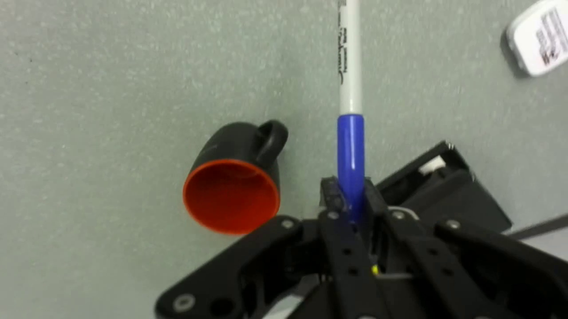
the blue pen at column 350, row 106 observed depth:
158 millimeters
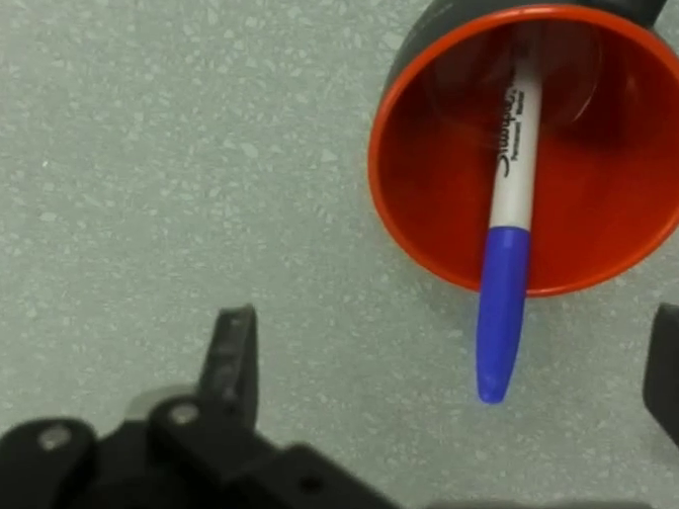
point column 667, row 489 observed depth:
398 millimeters
